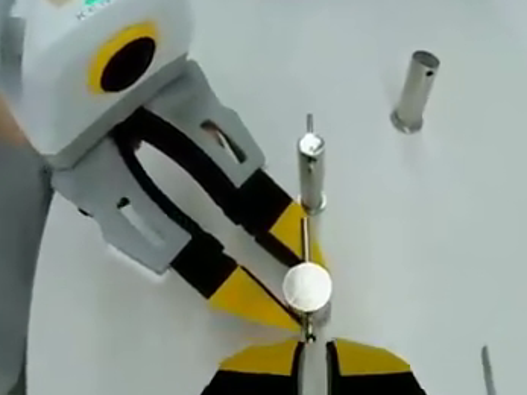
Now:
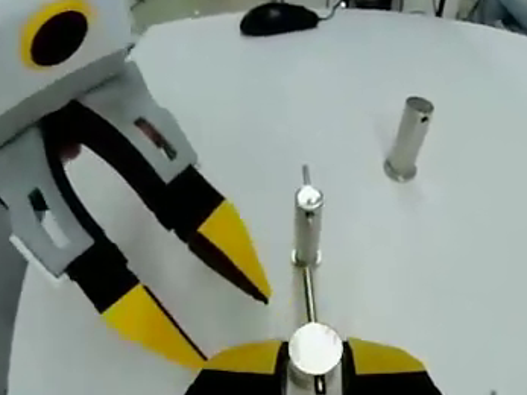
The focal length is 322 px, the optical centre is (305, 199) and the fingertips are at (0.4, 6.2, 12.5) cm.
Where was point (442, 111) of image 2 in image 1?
[450, 67]
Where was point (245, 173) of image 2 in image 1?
[255, 122]
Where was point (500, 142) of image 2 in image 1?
[510, 101]
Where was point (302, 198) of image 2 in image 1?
[305, 145]
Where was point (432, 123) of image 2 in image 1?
[436, 78]
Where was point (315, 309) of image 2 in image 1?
[312, 250]
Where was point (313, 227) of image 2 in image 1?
[315, 172]
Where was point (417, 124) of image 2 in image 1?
[423, 78]
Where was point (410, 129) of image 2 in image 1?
[416, 83]
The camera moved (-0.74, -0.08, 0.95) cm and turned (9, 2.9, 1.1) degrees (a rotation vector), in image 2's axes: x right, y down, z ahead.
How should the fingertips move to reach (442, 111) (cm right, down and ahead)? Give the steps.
In image 1: (450, 67)
Lens distortion: too large to triangulate
Depth by eye ≈ 29.8 cm
Right of the camera ≈ 14.0 cm
Down from the camera ≈ -8.9 cm
From the fingertips = (right, down, depth) - fingertips = (14.0, -8.9, 29.8) - (0.4, 6.2, 12.5) = (13.6, -15.1, 17.3) cm
Is that point where the fingertips would close? no
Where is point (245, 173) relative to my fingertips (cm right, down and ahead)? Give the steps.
In image 1: (255, 122)
Lens distortion: small
With the camera's turn undone = (255, 122) rotated by (-9, -2.9, -1.1) degrees = (239, 175)
Parallax in x = 239 - 245 = -6 px, too small to triangulate
Depth by eye ≈ 23.9 cm
Right of the camera = (x - centre x) * depth / focal length = (245 - 305) * 23.9 / 322 = -4.5 cm
Down from the camera = (y - centre y) * depth / focal length = (173 - 199) * 23.9 / 322 = -1.9 cm
From the fingertips = (right, down, depth) - fingertips = (-4.5, -1.9, 23.9) - (0.4, 6.2, 12.5) = (-4.9, -8.1, 11.4) cm
Is that point where the fingertips would close? no
